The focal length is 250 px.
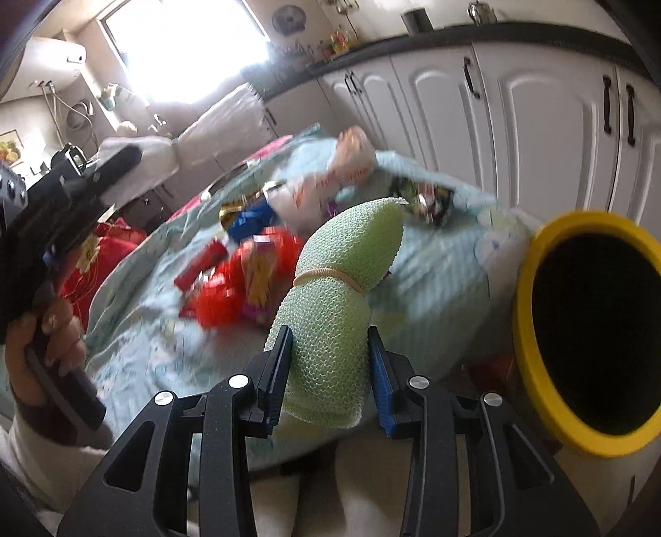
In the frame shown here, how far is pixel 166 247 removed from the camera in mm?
484

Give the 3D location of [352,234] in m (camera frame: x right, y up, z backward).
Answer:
(0.012, 0.020, -0.133)

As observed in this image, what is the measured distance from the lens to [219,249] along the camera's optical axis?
33.6 centimetres

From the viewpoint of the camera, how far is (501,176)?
24.15 inches

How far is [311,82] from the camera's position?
129.3cm

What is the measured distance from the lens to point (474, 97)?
1.637 ft

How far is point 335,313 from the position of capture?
4.34 inches

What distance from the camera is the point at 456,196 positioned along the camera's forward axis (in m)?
0.229

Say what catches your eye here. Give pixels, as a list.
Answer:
- pale green foam net roll (339, 290)

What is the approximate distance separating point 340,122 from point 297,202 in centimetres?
153.0

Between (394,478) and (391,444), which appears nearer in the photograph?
(394,478)

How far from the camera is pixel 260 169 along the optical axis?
488 millimetres

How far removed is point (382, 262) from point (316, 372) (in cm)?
6.9

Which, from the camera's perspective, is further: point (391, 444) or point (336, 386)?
point (391, 444)

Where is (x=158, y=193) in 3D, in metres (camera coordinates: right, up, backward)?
(-1.111, 0.512, -1.333)

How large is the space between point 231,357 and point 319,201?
0.608 feet

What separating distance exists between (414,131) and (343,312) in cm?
105.3

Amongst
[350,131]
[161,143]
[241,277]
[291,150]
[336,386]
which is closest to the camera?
[336,386]
